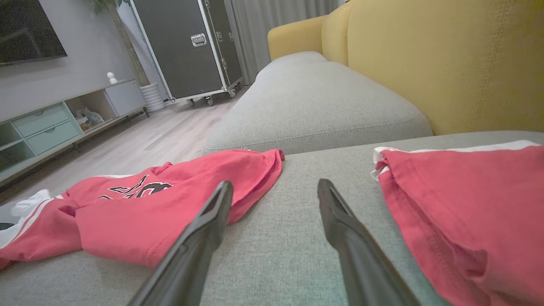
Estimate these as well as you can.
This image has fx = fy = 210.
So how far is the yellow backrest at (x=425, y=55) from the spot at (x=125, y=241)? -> Approx. 65.4 cm.
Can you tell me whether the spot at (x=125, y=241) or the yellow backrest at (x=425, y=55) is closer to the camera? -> The spot at (x=125, y=241).
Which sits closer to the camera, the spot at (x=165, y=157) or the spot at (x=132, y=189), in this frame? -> The spot at (x=132, y=189).
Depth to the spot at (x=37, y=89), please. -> Approx. 179.4 cm.
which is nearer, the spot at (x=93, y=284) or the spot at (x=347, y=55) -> The spot at (x=93, y=284).
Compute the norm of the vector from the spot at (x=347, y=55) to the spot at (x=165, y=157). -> Approx. 135.8 cm.
